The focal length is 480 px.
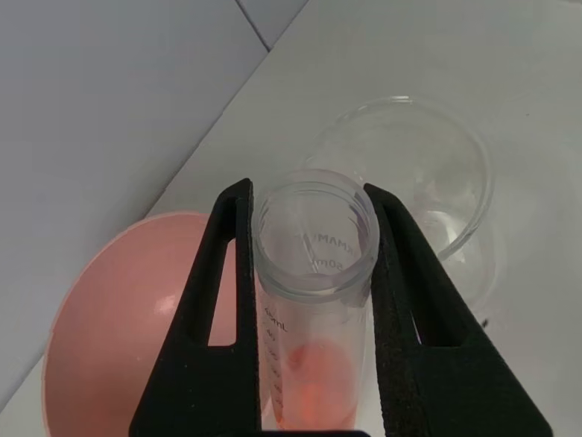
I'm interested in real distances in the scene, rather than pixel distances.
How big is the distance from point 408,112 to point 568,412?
19.6 cm

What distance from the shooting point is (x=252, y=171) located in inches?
14.16

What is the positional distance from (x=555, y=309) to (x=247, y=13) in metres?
0.289

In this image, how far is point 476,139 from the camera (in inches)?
11.90

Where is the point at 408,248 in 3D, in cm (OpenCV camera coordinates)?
(2.5, 0.6, 10.2)

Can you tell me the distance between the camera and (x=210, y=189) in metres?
0.368

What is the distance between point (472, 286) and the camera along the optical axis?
27.0cm

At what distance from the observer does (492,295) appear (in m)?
0.265

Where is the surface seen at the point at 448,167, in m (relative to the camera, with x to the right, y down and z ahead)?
(0.097, -0.032, 0.303)

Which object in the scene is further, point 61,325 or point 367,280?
point 61,325

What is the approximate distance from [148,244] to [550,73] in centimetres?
26.6

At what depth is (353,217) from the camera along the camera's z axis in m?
0.118

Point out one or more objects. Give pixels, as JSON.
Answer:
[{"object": "beaker", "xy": [419, 174]}]

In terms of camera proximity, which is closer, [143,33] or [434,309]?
[434,309]

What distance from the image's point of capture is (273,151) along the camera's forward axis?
0.360 meters

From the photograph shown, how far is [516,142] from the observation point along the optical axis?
0.292 meters

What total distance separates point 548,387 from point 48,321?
33.2 cm

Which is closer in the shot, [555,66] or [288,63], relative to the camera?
[555,66]
